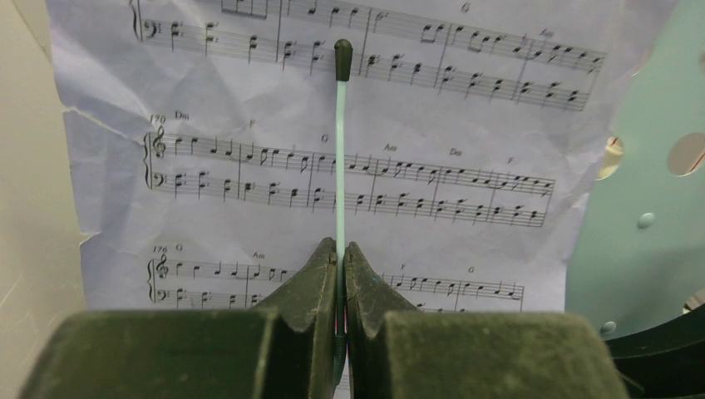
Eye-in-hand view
> I need to know which is nearer the camera, pixel x=635, y=72 or pixel x=683, y=185.
Pixel x=635, y=72
> Tell me if pixel x=367, y=173 is nearer to the camera than 20 cm. Return a boolean.
True
> Looking at this photo, is pixel x=130, y=213 farther from the camera than pixel x=488, y=264? Return a boolean.
False
> Depth reading at pixel x=150, y=285 (centimetres)?
14.9 cm
> Please report the distance between the lens and pixel x=91, y=172. Report lengths in centimetres.
12.9 cm
